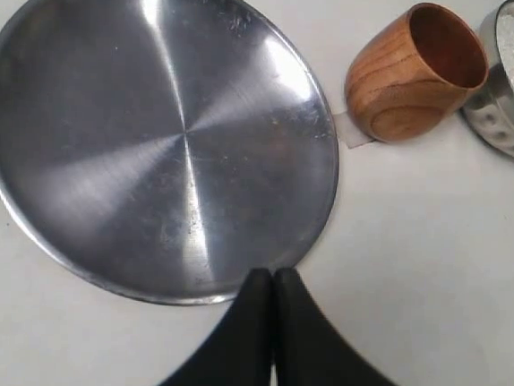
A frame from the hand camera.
- the cup z-depth: 267 millimetres.
- sideways move to the cup: Right 89 millimetres.
- Vertical direction from the gripper's centerline to the cup in wrist view: Up.
